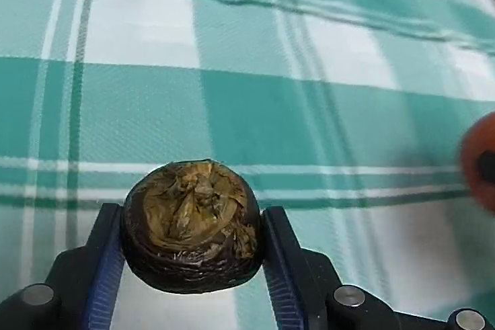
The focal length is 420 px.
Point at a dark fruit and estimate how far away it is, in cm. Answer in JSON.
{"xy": [189, 226], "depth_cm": 10.0}
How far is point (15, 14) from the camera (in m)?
0.272
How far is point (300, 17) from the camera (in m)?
0.340
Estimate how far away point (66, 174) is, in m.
0.212
